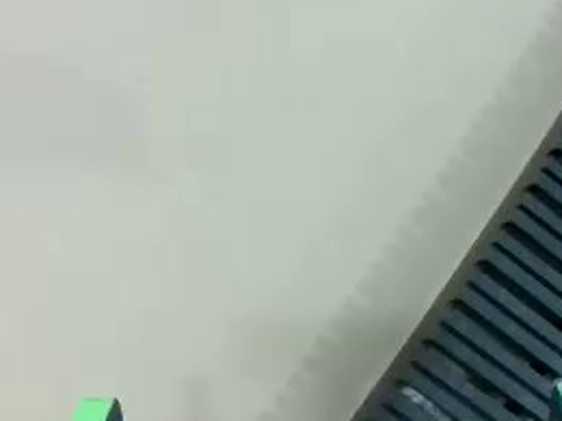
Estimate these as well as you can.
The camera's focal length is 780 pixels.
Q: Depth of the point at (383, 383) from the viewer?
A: 24.5 cm.
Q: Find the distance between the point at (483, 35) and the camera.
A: 27.7 cm.
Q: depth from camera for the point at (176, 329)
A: 25.2 cm.
